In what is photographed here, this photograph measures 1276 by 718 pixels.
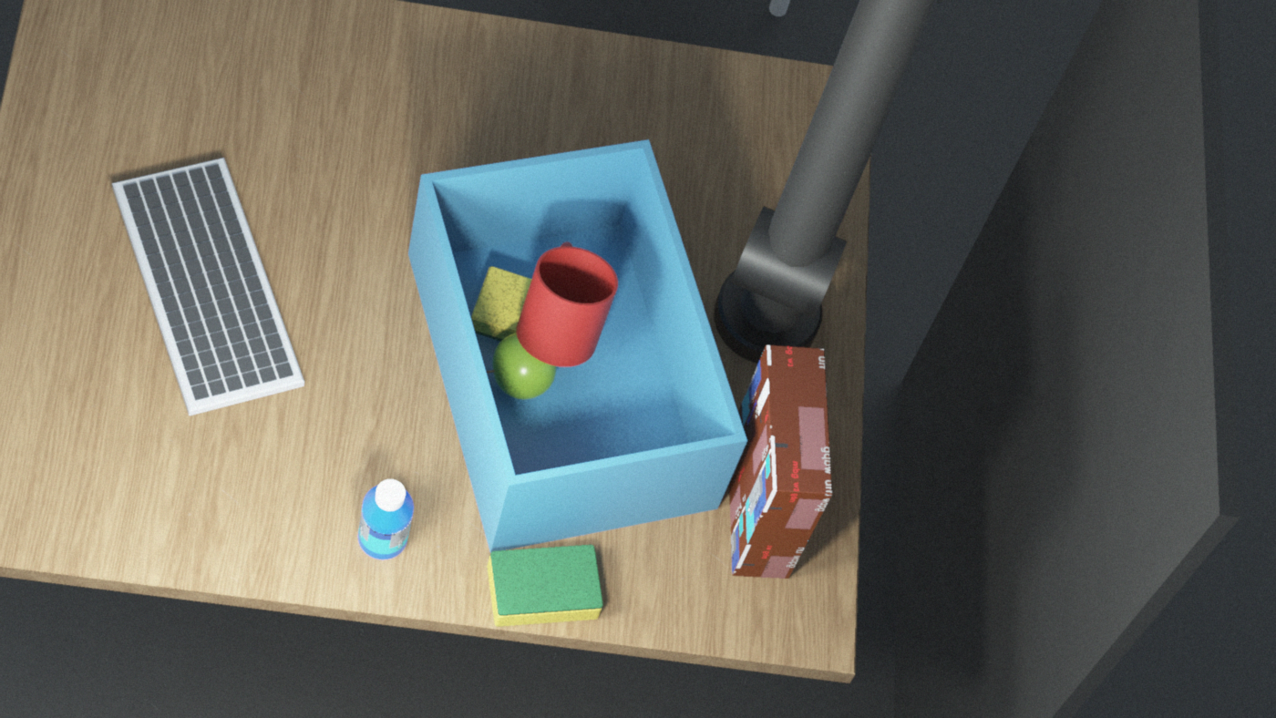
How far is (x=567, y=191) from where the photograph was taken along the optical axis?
299.1 cm

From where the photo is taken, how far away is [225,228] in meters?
2.999

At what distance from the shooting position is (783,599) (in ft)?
9.535

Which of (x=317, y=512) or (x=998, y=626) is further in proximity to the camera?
(x=998, y=626)

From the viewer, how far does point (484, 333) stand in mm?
2994

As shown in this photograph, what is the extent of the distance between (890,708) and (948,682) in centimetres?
30.6

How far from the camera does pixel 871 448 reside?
12.801 feet

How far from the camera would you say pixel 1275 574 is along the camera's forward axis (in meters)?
3.909

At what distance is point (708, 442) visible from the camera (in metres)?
2.790

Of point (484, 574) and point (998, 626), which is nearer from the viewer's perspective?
point (484, 574)

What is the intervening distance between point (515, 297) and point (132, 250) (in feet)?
1.415

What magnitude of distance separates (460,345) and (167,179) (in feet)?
1.402

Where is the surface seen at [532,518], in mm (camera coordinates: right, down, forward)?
(-112, 169, 2825)

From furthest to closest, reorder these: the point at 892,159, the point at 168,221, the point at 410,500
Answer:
the point at 892,159 > the point at 168,221 > the point at 410,500

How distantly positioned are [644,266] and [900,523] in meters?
0.956

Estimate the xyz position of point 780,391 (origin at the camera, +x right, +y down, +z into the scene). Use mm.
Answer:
(149, 34, 2776)

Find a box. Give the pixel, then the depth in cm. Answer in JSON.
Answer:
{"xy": [780, 463], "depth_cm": 273.6}

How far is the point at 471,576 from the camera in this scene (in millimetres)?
2861

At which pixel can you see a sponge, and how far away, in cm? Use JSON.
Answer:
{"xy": [544, 585], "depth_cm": 283.0}
